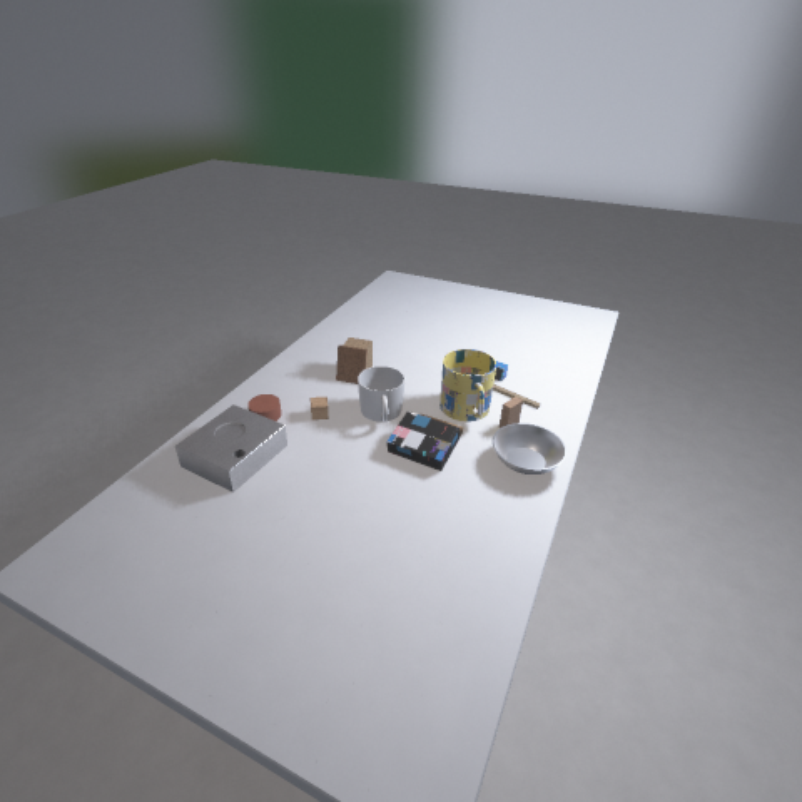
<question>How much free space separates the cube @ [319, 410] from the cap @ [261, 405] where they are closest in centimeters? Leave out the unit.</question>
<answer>5.6</answer>
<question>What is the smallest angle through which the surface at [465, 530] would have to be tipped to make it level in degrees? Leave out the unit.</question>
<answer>0</answer>
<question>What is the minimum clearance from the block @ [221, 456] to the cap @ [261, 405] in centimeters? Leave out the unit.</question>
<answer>1.8</answer>
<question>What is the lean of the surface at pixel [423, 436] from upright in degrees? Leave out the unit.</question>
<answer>79</answer>
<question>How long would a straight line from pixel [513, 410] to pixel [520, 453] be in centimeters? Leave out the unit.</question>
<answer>8.1</answer>
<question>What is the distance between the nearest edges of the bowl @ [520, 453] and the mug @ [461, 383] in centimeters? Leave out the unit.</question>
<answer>4.5</answer>
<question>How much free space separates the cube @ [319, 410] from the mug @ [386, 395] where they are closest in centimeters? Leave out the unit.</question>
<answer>5.9</answer>
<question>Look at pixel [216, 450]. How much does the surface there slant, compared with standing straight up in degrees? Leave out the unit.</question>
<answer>89</answer>
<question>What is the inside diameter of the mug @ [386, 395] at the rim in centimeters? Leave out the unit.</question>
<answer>8.2</answer>
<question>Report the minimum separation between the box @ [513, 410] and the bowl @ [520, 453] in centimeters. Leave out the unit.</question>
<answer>2.2</answer>
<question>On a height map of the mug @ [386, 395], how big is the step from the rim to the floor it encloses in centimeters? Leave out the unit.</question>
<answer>6.9</answer>
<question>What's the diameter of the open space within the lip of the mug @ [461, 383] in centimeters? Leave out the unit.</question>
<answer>9.2</answer>
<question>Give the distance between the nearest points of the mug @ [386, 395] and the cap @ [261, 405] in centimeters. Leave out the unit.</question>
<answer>14.7</answer>
